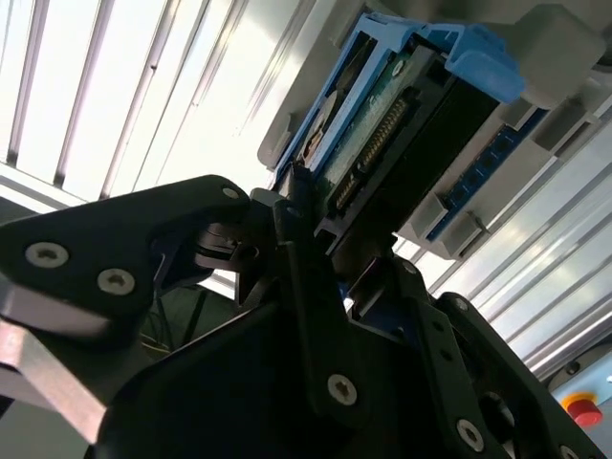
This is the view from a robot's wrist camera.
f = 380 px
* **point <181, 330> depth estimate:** 144.5 centimeters
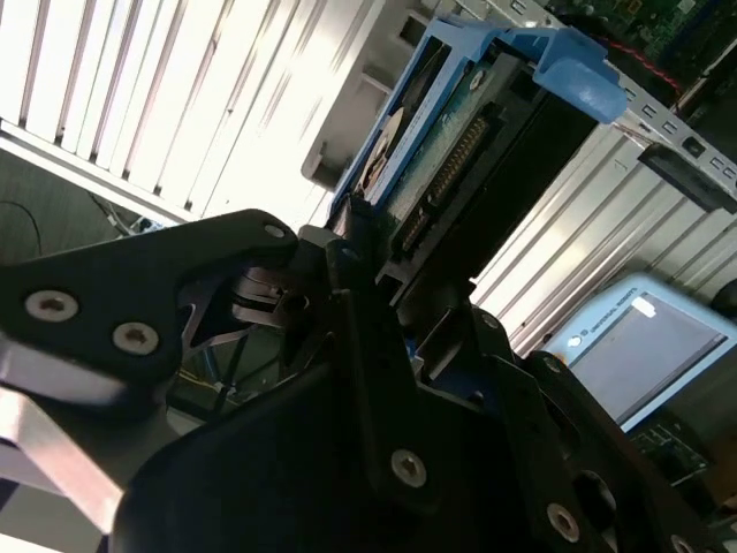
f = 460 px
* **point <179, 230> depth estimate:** 9.5 centimeters
